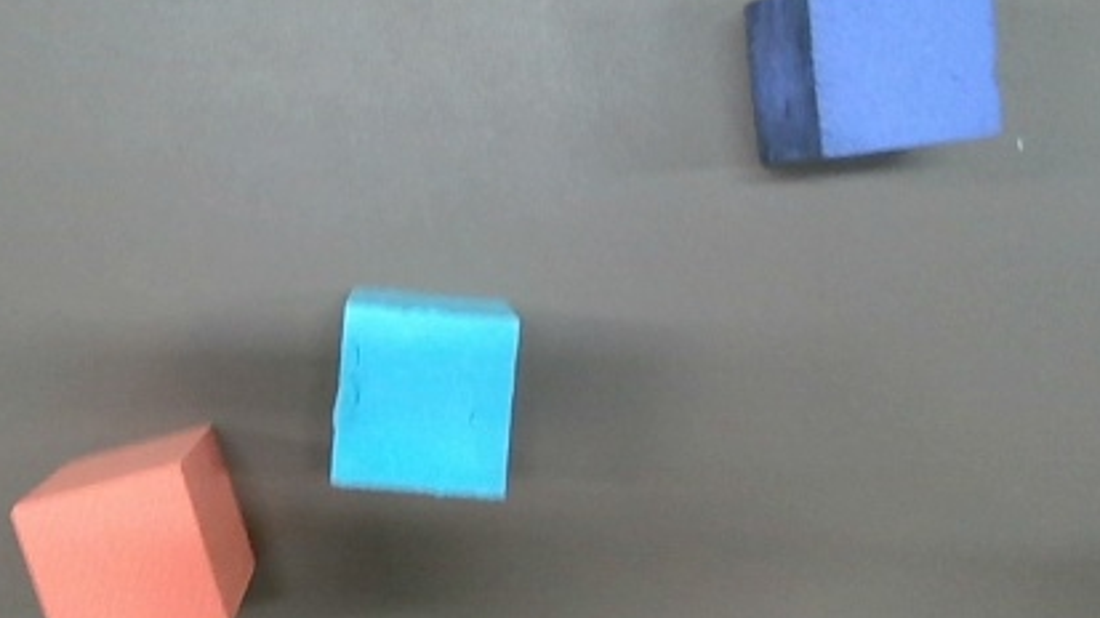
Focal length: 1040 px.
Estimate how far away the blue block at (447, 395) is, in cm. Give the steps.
Actual span ≈ 5.7 cm
Edge pixels: (339, 386), (511, 401)
Span in pixels = √((511 - 339)² + (401 - 386)²) = 173 px
Distance from the camera = focal length × actual span / span in pixels = 1040 × 5.7 / 173 = 34.3 cm
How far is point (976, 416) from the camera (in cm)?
40.2
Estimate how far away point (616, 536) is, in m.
0.41
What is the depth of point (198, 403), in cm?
39.8
